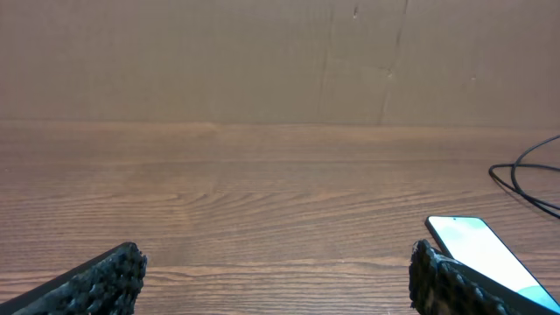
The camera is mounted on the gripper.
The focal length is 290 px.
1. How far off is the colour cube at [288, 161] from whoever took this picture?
I can't see the colour cube here.
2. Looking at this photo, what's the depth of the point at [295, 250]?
318 mm
